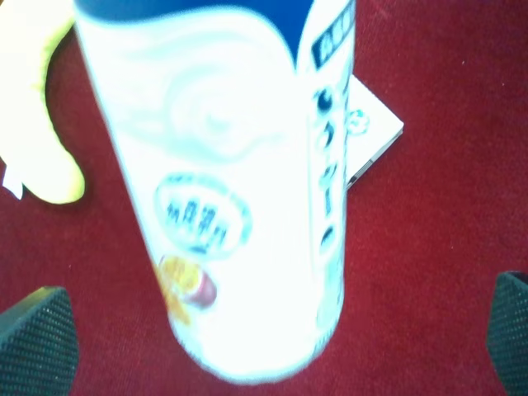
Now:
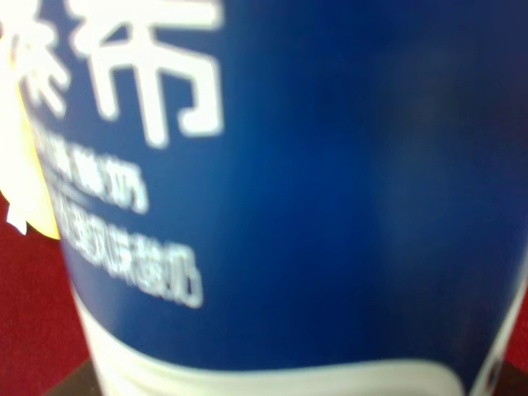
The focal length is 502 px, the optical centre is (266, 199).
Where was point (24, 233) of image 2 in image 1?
[19, 198]
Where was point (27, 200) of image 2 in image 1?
[25, 160]
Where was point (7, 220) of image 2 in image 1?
[3, 184]
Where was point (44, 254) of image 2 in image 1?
[39, 217]
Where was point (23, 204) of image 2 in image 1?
[21, 164]
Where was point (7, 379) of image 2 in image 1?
out of view
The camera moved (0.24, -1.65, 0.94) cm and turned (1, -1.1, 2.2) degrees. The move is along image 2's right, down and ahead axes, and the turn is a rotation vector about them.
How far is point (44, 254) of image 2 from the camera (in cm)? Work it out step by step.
Same point in image 1: (39, 217)
Lens distortion: small
Without the rotation = (39, 217) rotated by (-1, 1.1, -2.2) degrees = (51, 234)
Shift in y = 234 − 254 = -20 px
Pixels from centre = 234 − 199 = 35 px
Depth = (focal length × move down − pixels from centre × move ahead) ÷ shift = (502 × (-1.65) − 35 × 0.94) ÷ (-20) = (-828.3 − 32.9) ÷ (-20) = -861.2 ÷ (-20) = 43.1 cm
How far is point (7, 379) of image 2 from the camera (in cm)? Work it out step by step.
Same point in image 1: out of view, so can't triangulate
Estimated depth ≈ 43.7 cm
